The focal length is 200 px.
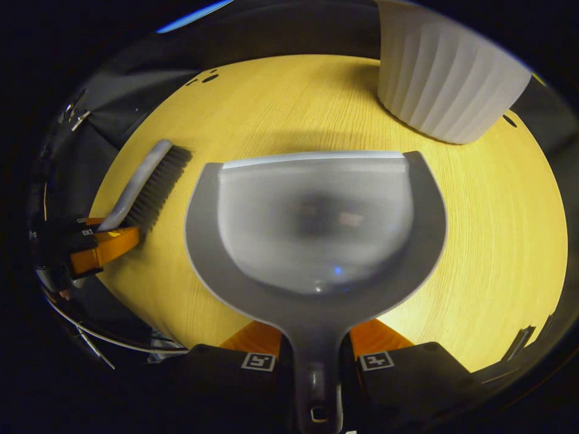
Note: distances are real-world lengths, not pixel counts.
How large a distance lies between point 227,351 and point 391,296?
0.101 m

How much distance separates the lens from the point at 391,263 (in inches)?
4.93

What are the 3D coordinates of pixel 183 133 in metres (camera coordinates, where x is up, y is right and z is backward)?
(0.154, -0.178, -0.254)

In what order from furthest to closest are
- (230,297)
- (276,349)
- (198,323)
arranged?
1. (198,323)
2. (230,297)
3. (276,349)

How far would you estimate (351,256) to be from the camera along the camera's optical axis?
13.7 cm

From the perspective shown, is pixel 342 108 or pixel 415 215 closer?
pixel 415 215

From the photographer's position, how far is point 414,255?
4.46 inches

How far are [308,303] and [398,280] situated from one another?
65 millimetres

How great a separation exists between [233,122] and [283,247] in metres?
0.215

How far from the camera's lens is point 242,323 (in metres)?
0.158

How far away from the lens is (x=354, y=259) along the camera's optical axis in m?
0.136

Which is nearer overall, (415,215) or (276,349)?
(276,349)

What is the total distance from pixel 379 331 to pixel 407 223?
9.6 cm

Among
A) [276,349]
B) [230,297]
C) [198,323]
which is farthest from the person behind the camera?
[198,323]

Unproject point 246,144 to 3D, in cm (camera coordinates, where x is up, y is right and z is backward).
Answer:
(10.1, -5.4, -21.8)

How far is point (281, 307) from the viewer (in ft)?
0.382

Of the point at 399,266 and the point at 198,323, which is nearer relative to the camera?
the point at 399,266

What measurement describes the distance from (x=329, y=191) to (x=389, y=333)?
4.88 inches

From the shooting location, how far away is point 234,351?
64 mm

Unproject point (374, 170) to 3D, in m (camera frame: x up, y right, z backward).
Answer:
(0.044, 0.070, -0.145)

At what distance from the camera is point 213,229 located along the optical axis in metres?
0.155

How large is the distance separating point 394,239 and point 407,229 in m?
0.014

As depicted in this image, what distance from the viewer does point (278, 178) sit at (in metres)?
0.162
